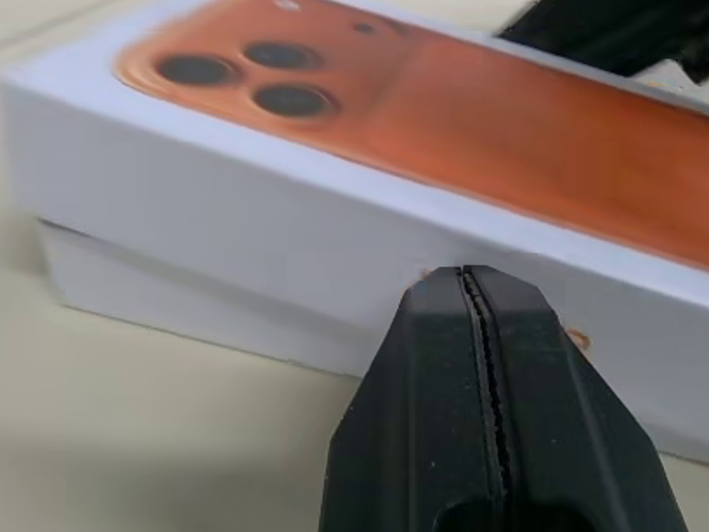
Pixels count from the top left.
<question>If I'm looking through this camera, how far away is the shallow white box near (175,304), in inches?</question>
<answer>5.2</answer>
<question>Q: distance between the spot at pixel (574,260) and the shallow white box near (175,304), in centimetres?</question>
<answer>7.4</answer>
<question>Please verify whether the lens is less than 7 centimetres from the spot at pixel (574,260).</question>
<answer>no</answer>
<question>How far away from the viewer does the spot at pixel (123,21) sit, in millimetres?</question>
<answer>136</answer>
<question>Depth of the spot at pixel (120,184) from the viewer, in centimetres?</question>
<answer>11.4</answer>
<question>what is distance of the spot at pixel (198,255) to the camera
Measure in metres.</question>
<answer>0.117</answer>
